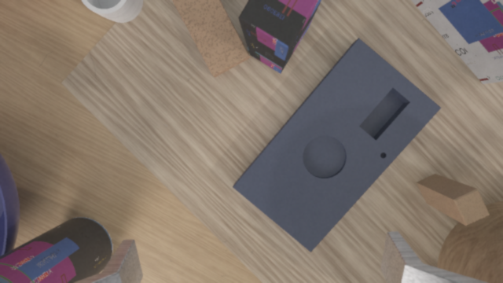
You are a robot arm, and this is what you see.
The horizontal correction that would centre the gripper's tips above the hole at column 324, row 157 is 55 millimeters.
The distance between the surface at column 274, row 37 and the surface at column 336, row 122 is 110 millimeters.
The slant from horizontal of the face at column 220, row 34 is 0 degrees.
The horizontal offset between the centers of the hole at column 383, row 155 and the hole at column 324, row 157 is 45 millimeters.
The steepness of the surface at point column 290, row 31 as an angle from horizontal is 0 degrees.
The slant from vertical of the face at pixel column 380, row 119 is 89 degrees.
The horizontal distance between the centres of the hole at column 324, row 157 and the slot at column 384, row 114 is 56 millimeters.
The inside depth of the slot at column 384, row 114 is 12 millimeters.
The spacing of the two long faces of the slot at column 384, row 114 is 17 millimeters.
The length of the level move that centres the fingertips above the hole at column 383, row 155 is 97 millimeters.
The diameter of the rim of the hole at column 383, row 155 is 5 millimeters.
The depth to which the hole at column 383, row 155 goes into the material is 5 millimeters.
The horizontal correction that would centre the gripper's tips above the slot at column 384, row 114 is 111 millimeters.
